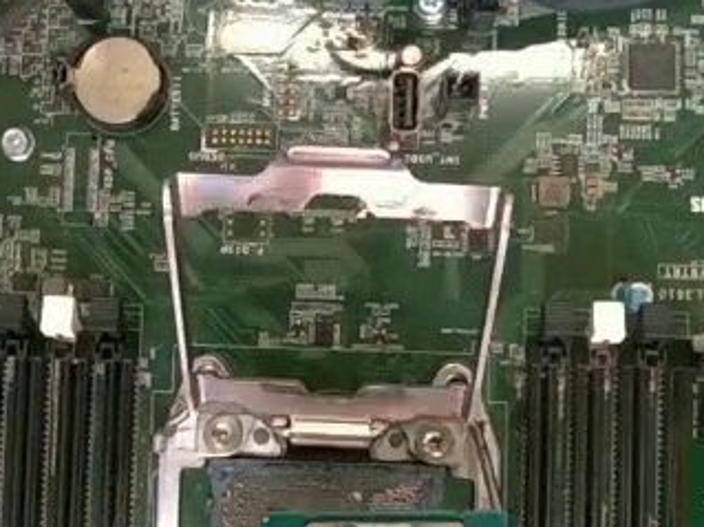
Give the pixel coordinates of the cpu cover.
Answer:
(336, 195)

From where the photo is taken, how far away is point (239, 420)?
0.191 metres

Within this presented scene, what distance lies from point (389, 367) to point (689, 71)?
97 mm

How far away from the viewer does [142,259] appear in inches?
7.83

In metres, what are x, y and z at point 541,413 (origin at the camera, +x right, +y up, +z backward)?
(0.042, -0.033, -0.194)

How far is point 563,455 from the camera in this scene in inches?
7.60

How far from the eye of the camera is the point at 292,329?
198 millimetres

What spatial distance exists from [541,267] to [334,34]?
7.2cm

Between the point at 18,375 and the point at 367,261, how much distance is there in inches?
3.23

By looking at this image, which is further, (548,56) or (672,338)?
(548,56)

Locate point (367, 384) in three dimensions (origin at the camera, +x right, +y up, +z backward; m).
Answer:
(0.003, -0.027, -0.197)

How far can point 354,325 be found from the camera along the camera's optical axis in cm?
19.8

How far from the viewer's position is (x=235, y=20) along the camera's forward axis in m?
0.204

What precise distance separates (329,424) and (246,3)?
0.099 meters

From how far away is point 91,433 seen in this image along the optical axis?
0.194m

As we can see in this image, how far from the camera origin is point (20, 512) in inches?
7.56
